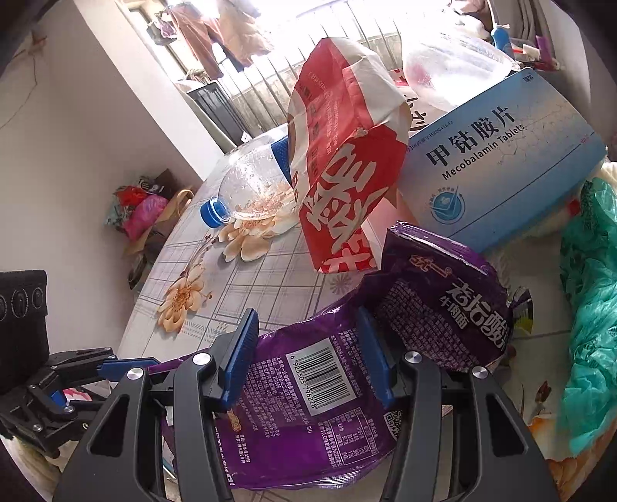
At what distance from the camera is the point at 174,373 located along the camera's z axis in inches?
2.52

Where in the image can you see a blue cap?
[214,213]

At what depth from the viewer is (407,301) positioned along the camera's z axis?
0.304 feet

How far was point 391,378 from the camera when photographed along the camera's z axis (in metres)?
0.065

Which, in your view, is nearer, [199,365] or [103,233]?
[199,365]

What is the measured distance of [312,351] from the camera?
4.30 inches

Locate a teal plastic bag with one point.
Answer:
[590, 309]

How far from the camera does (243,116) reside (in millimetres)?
2193

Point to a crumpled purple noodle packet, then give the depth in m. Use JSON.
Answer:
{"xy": [308, 416], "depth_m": 0.097}

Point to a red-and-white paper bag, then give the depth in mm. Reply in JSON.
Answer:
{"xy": [347, 162], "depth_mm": 98}

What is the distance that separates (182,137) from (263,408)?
4.440ft

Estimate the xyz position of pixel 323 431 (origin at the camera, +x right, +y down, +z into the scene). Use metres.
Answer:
(0.008, 0.085, 0.092)

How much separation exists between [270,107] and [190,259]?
2.390 m

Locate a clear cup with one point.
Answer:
[451, 69]

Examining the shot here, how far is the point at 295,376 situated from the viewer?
0.106 meters

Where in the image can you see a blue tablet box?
[501,173]

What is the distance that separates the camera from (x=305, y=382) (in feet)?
0.341

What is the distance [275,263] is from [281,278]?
19 millimetres

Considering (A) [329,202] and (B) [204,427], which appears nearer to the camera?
(B) [204,427]

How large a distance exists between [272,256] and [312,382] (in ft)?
0.401

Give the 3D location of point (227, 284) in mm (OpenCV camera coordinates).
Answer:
(-73, 28, 211)

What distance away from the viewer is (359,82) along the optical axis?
0.091 metres

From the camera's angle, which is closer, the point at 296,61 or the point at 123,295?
the point at 123,295
